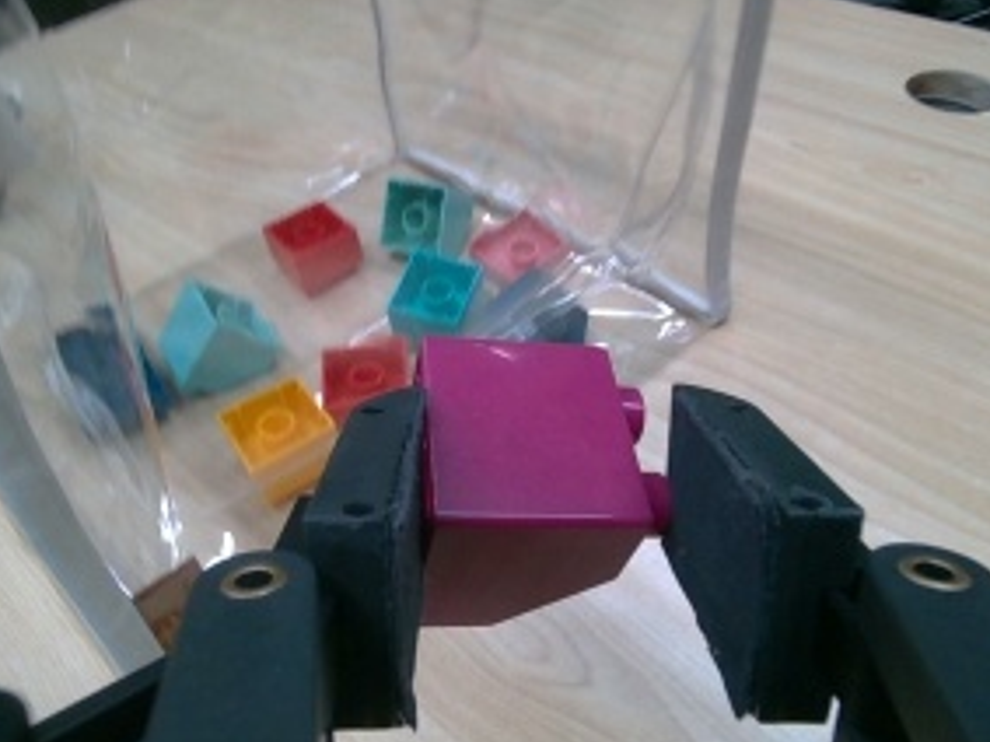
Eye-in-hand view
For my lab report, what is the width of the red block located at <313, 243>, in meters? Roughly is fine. 0.03 meters
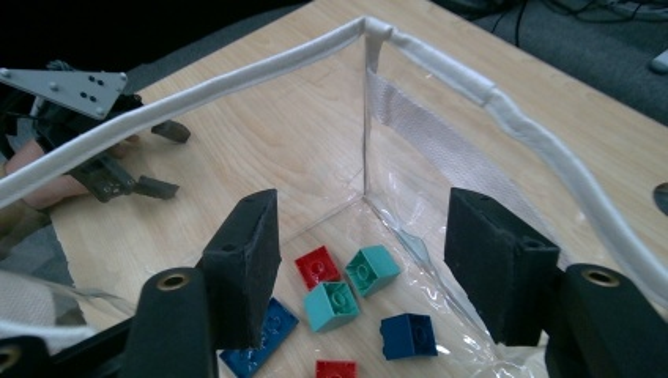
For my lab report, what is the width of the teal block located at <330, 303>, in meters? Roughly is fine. 0.04 meters
